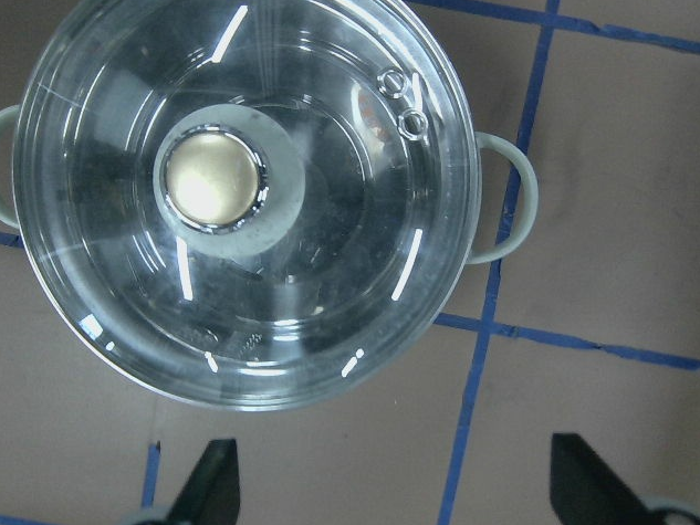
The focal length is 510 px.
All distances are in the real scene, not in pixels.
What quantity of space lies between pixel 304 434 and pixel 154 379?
17.2cm

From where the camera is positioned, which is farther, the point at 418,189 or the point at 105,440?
the point at 105,440

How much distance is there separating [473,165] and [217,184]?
5.39 inches

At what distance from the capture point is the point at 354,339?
0.951ft

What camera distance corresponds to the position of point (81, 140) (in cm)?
28.0

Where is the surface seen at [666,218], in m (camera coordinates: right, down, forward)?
(0.243, -0.034, 0.392)

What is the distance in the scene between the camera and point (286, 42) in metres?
0.32

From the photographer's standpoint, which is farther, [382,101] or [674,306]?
[674,306]

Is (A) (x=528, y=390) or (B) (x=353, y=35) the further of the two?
(A) (x=528, y=390)

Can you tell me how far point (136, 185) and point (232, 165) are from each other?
0.458ft

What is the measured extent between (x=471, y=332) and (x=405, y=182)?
0.15 metres

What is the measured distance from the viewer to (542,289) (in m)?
0.40

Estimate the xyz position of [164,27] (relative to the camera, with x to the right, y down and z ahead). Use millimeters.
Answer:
(-103, -130, 283)

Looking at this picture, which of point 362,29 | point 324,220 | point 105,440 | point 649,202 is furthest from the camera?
point 105,440

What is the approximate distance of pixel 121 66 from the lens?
0.28m

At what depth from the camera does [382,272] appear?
1.055ft

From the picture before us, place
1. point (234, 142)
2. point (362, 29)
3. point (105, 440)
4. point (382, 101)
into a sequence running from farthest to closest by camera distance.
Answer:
point (105, 440)
point (382, 101)
point (362, 29)
point (234, 142)

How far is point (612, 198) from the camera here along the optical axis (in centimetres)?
39.2

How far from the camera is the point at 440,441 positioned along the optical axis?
1.365ft

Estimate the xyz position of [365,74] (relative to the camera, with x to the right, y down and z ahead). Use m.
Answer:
(0.009, -0.115, 0.314)

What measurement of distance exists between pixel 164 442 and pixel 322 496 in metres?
0.14

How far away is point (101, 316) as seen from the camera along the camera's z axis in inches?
11.09

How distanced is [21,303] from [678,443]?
541mm
